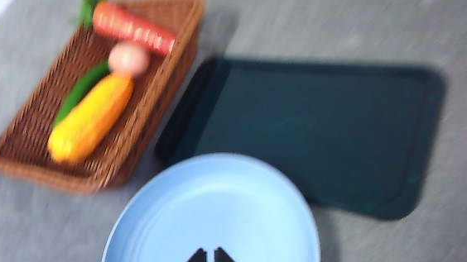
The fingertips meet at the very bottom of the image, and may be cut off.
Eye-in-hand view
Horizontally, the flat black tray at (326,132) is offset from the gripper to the right.
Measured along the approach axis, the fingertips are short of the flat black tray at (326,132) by 242 mm.
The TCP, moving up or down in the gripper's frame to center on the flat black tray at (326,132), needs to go 25 mm down.
